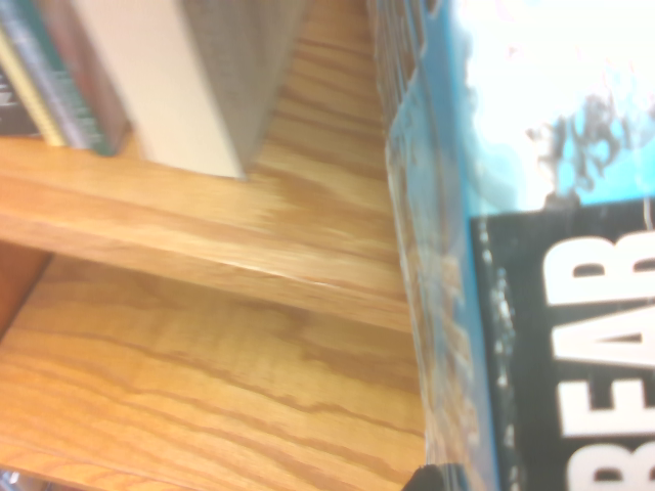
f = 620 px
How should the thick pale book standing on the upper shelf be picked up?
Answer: Grip both covers firmly and lift.
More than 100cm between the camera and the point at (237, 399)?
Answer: no
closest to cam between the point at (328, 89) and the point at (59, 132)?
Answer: the point at (59, 132)
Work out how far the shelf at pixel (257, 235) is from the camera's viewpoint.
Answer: 24cm
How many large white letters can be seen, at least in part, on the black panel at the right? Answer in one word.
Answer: Four
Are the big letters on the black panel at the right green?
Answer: No, they are white.
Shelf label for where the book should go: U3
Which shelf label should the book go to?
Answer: The book should go to shelf U3.
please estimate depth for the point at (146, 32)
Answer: 20cm
